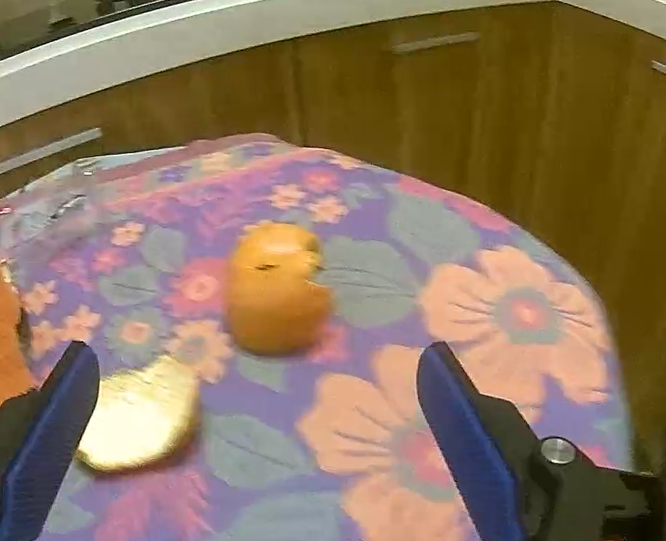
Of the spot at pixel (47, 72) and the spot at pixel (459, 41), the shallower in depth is the spot at pixel (47, 72).
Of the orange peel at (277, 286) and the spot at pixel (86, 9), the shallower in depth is the orange peel at (277, 286).
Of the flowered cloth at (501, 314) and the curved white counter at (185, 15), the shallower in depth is the flowered cloth.
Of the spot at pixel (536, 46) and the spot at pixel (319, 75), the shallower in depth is the spot at pixel (319, 75).
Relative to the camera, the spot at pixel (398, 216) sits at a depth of 32.1 cm.
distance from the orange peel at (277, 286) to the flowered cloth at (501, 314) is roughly 12.1 cm
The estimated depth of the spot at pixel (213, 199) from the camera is 35.6 cm.
